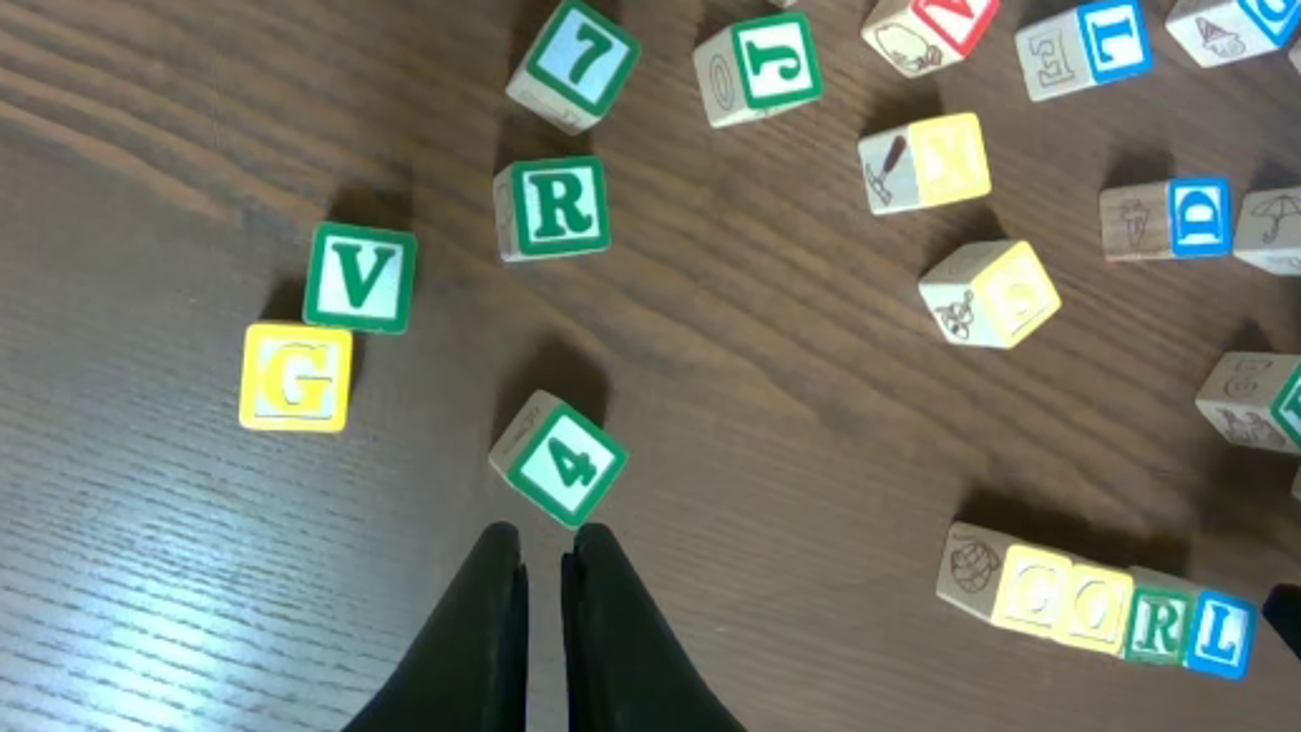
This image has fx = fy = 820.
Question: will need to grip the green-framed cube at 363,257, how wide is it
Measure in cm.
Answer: 3.0 cm

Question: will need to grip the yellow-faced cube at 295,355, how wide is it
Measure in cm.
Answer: 3.0 cm

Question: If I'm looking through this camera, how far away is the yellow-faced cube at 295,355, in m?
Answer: 0.237 m

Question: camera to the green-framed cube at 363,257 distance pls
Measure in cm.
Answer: 24.3 cm

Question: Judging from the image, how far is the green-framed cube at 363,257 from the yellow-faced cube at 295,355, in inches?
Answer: 1.4 in

